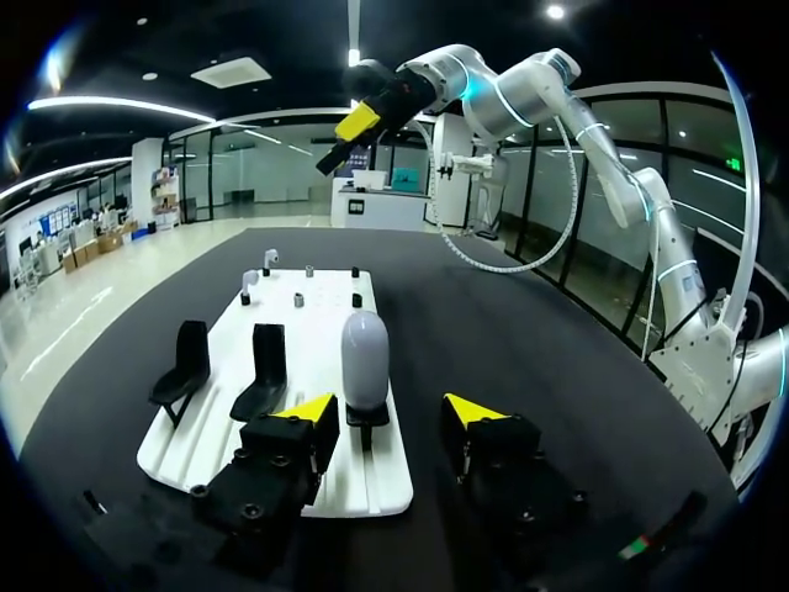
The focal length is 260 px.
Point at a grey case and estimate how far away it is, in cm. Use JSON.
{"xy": [365, 355], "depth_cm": 11.1}
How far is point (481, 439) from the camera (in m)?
0.07
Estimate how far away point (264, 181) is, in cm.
416.8
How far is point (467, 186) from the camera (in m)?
3.99
